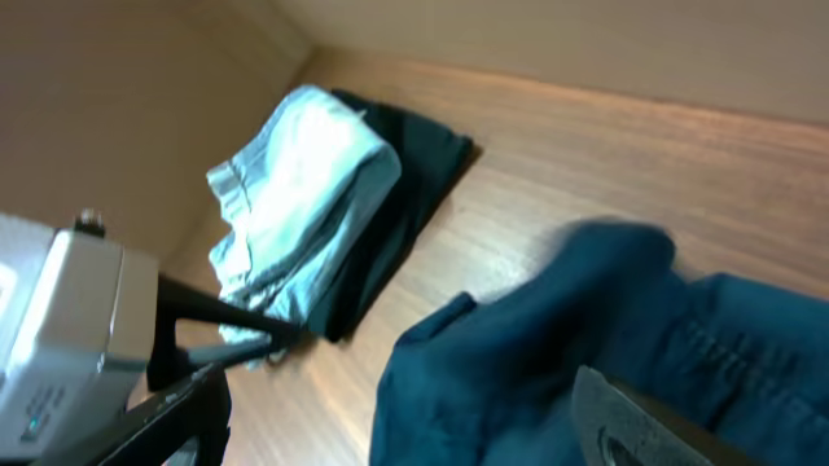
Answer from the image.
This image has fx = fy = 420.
left or right the navy cloth at (715,342) = right
the black garment at (433,150) lateral side = right
tool tip to the black garment at (433,150) along axis = 36.1 centimetres
